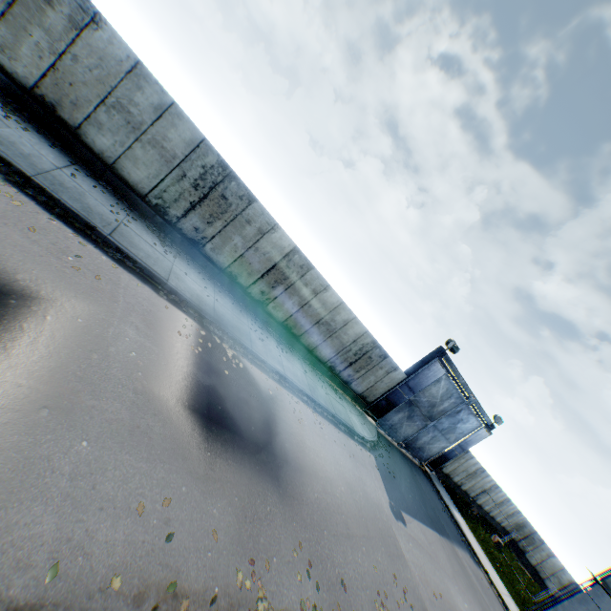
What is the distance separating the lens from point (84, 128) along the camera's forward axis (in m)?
9.09

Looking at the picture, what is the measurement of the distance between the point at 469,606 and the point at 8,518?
1695cm

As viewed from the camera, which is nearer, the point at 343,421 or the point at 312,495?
the point at 312,495

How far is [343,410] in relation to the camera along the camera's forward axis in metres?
15.4

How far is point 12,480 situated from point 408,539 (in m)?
13.2

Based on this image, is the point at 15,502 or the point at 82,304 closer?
the point at 15,502

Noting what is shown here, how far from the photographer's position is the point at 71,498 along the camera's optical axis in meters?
3.78

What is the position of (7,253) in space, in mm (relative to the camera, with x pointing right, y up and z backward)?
(-5222, 911, -5348)

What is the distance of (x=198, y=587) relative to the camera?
14.2 feet

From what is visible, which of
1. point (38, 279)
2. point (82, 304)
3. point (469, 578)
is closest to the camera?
point (38, 279)

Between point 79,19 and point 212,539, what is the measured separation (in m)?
12.5

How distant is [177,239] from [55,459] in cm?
869

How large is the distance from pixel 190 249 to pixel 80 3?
6904mm

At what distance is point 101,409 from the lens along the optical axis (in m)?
4.90

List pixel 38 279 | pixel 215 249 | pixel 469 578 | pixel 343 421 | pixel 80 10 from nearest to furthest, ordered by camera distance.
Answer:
1. pixel 38 279
2. pixel 80 10
3. pixel 215 249
4. pixel 343 421
5. pixel 469 578

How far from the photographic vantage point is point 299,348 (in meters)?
15.2

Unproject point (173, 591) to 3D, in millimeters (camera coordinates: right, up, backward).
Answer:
(-1748, -3780, -4039)

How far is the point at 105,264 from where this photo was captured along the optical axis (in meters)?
7.45

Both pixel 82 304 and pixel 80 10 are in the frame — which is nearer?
pixel 82 304

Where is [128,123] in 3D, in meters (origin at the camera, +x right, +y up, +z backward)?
(-5.38, 5.53, -9.28)

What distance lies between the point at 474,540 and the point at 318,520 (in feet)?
67.3

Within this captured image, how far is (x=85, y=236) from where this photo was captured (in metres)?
7.54

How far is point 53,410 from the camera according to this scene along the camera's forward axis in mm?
4293
